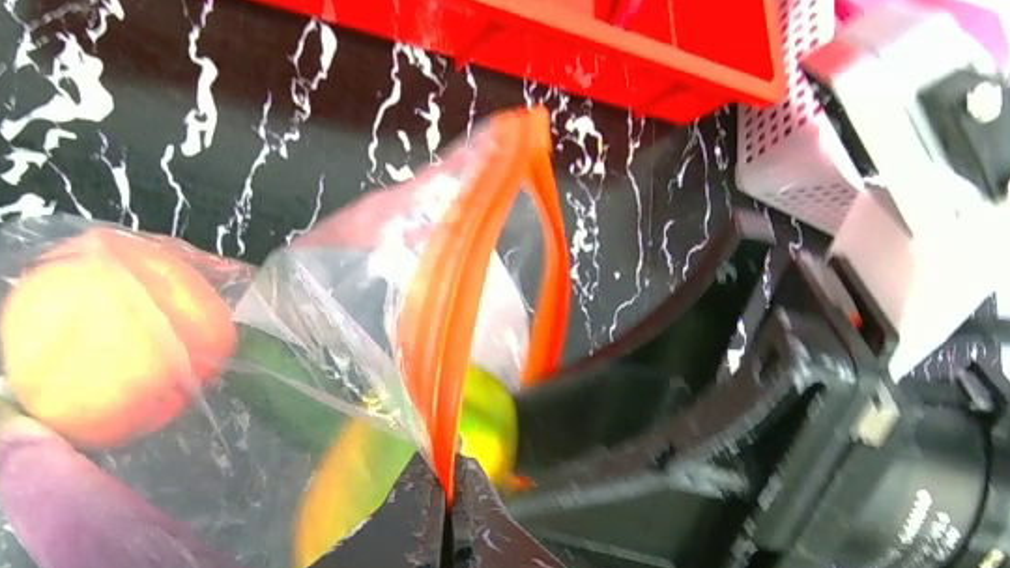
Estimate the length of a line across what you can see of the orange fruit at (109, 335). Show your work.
Actual size ≈ 9.1 cm
Edges: (31, 414), (184, 261)
Size in pixels = sqrt((184 - 31)^2 + (414 - 261)^2) = 216 px
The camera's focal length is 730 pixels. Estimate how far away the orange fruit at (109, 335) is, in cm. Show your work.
Distance = focal length * actual size / size in pixels = 730 * 9.1 / 216 = 30.8 cm
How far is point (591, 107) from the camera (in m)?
0.49
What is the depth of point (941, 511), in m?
0.17
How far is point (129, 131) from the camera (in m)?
0.33
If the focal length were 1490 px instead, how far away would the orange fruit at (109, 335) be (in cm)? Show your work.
Distance = focal length * actual size / size in pixels = 1490 * 9.1 / 216 = 62.8 cm
